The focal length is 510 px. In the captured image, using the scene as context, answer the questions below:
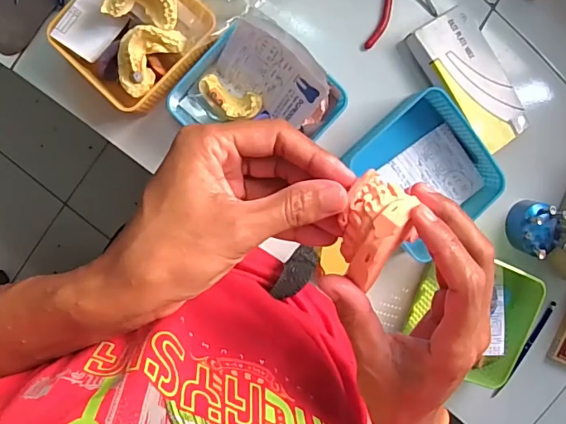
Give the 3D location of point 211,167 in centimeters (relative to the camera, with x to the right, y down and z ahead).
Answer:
(-3.4, -2.1, 24.4)

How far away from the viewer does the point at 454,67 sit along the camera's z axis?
503 mm

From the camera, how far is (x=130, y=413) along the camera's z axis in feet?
0.675

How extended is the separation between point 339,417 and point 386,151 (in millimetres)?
285

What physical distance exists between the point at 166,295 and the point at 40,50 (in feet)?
1.368

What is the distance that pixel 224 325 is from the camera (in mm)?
329

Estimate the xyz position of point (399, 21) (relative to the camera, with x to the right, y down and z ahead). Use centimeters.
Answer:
(13.6, -20.6, 52.5)

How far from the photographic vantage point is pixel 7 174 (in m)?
1.305

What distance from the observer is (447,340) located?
0.797ft

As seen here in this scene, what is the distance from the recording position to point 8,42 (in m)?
0.505

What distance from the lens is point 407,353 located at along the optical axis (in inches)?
10.39

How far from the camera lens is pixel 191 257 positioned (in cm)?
22.8

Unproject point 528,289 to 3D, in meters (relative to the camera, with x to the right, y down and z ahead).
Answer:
(0.297, 0.083, 0.549)

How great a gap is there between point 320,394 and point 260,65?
0.300 m

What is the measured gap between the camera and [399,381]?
264 mm
